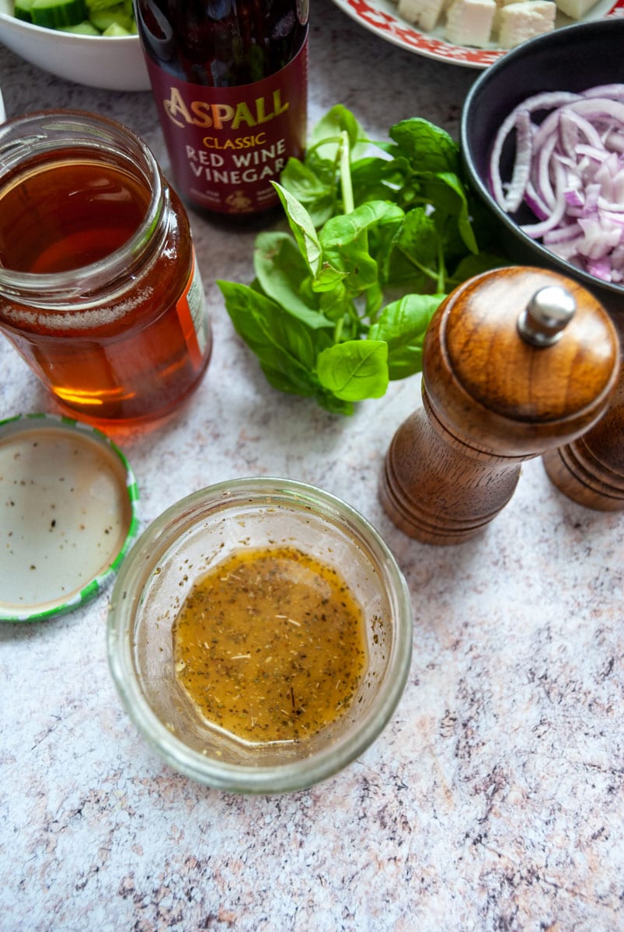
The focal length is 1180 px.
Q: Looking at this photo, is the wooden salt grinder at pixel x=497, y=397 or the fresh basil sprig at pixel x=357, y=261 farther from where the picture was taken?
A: The fresh basil sprig
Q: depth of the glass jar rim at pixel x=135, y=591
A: 33.6 centimetres
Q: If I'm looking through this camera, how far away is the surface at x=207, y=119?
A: 36.3 centimetres
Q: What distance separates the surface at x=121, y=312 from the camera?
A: 34.1 centimetres
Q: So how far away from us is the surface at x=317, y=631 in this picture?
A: 35.8 centimetres
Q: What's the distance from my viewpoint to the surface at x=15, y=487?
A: 38.9 centimetres
